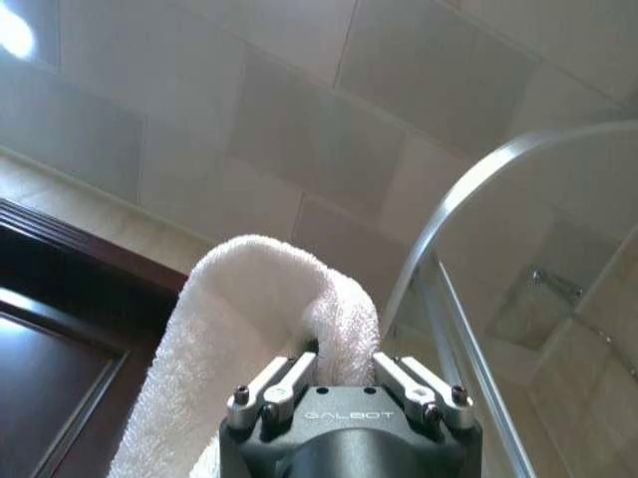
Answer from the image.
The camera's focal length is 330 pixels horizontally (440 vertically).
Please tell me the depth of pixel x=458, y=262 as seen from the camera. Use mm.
1255

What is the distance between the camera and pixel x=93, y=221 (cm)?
113.8

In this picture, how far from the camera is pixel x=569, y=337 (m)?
1.247

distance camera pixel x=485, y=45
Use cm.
103.1

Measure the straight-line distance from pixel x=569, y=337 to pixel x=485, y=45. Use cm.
89.0

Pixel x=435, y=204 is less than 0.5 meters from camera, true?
No.

